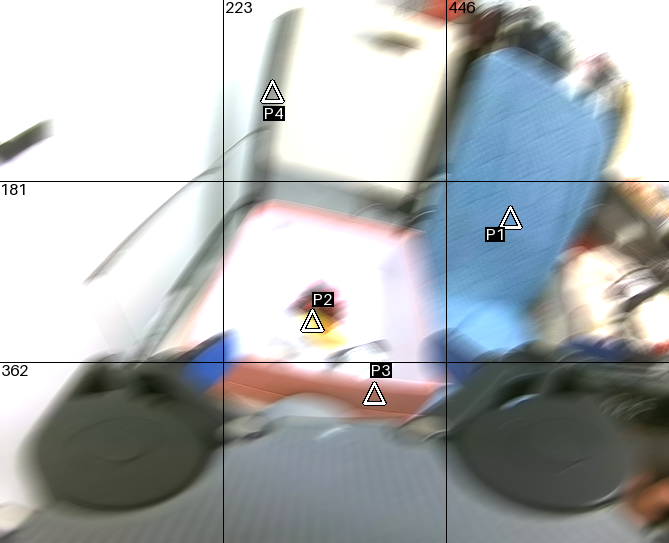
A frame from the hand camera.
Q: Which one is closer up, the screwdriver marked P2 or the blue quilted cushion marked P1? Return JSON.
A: {"estimate": "screwdriver"}
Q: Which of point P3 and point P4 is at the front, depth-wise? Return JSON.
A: {"estimate": "point P3"}
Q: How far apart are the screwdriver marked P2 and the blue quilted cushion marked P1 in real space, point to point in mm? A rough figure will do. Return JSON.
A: {"estimate_mm": 438}
